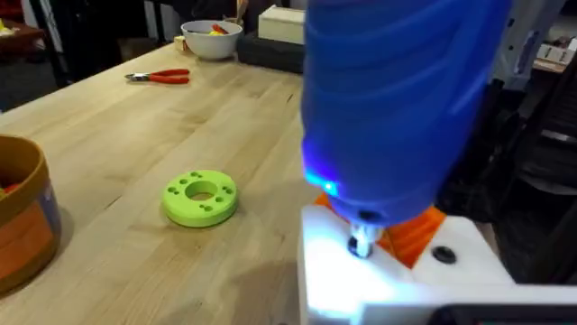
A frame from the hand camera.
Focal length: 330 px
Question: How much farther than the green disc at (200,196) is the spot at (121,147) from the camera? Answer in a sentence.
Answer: Along the depth axis, the spot at (121,147) lies beyond the green disc at (200,196) by 83mm.

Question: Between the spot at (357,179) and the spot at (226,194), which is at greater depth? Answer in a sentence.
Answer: Of the two, the spot at (357,179) and the spot at (226,194), the farther is the spot at (226,194).

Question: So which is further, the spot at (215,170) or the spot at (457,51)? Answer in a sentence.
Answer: From the camera's viewpoint, the farther of the spot at (215,170) and the spot at (457,51) is the spot at (215,170).

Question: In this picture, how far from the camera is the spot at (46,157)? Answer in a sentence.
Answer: From the viewpoint of this photo, the spot at (46,157) is 463mm away.

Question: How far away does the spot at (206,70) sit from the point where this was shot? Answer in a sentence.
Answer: Looking through the camera, the spot at (206,70) is about 786mm away.

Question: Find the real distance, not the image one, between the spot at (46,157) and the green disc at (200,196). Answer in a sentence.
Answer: The spot at (46,157) and the green disc at (200,196) sit about 242mm from each other.

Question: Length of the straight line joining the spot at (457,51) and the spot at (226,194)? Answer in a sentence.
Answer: Measured in 3D, the distance from the spot at (457,51) to the spot at (226,194) is 339mm.

